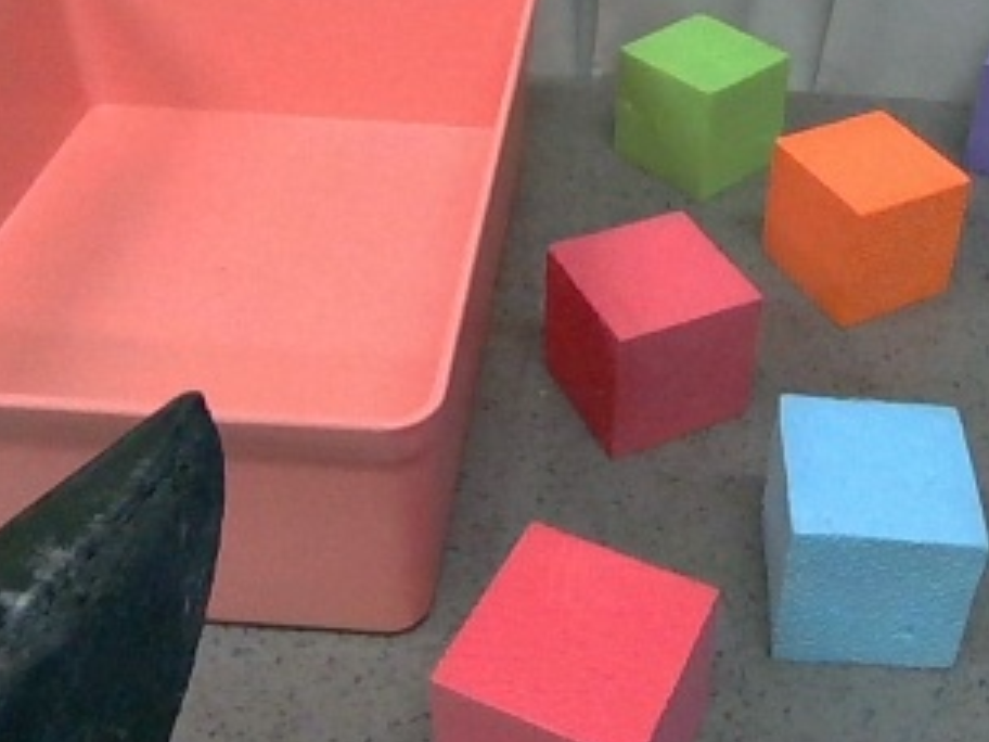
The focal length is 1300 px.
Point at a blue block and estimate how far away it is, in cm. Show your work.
Pixel: (873, 512)
Edges: (870, 661), (882, 401)
Apparent size = √((882 − 870)² + (661 − 401)²) = 260 px
True size ≈ 8.2 cm
Depth = focal length × true size ÷ apparent size = 1300 × 8.2 ÷ 260 = 41.0 cm
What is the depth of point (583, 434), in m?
0.49
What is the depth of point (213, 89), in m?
0.67
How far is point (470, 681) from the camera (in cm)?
33.3
